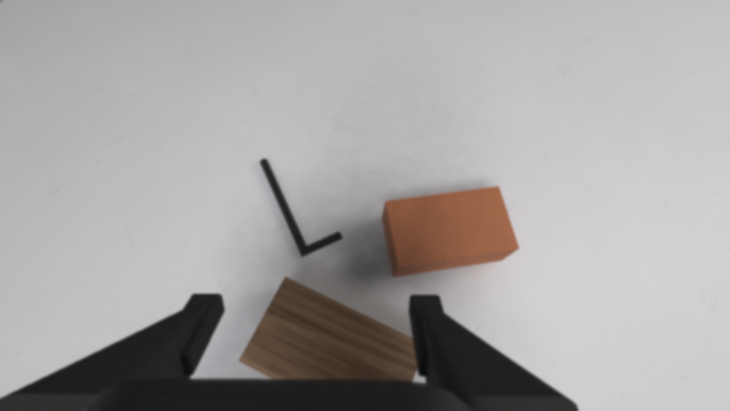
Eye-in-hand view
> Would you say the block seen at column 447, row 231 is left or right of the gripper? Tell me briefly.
Right for the block seen at column 447, row 231.
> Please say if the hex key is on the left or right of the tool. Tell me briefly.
Looks like left.
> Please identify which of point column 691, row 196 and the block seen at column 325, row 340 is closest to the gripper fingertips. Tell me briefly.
Nearer: the block seen at column 325, row 340
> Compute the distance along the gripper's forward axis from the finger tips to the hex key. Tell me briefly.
Still 14.8 cm.
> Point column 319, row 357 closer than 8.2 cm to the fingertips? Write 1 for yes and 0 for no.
0
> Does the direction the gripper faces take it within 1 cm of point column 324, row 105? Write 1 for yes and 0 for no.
0
